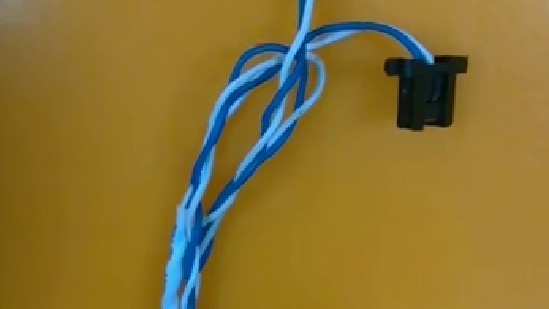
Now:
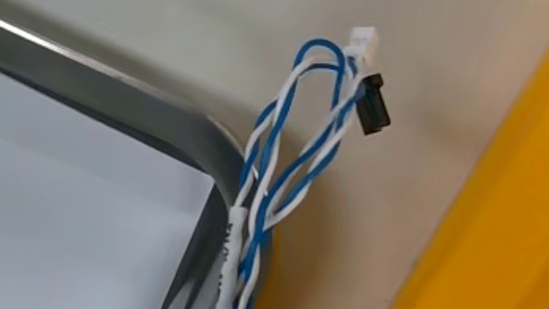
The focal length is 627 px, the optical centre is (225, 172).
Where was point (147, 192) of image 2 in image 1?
out of view
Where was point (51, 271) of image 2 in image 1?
out of view
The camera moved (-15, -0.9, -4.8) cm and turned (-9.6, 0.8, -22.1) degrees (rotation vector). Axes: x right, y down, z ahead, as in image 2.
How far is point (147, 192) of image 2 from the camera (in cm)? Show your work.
Match in image 1: out of view, so can't triangulate
Depth by eye: about 19.0 cm
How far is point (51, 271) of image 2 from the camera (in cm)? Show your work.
Match in image 1: out of view, so can't triangulate
Depth by eye: about 21.0 cm
